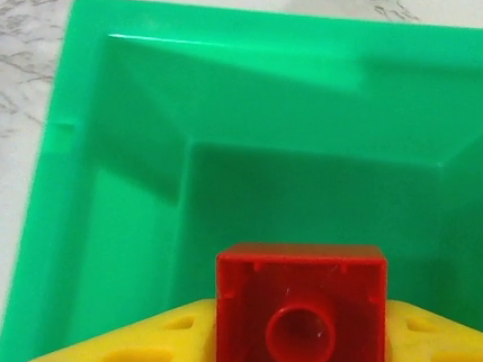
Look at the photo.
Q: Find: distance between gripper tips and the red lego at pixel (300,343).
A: 0.6 inches
